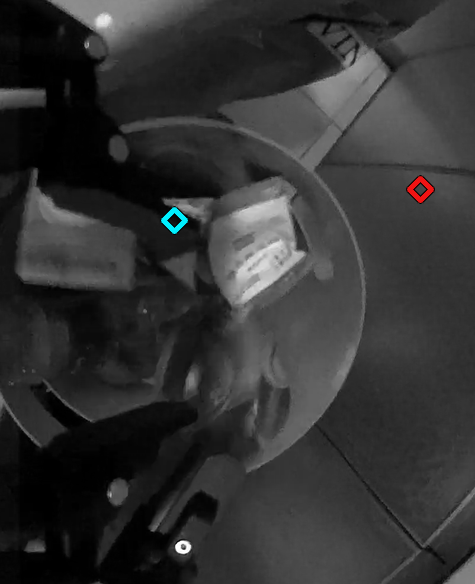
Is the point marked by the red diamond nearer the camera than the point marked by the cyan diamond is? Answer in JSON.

{"estimate": false}

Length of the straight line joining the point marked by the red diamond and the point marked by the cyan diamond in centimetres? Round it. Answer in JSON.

{"estimate_cm": 45}

